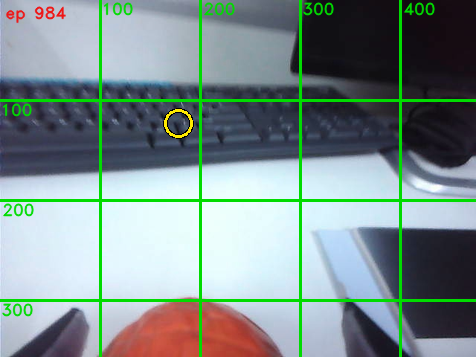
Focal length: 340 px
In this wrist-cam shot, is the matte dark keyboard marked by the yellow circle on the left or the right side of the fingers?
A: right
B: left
B
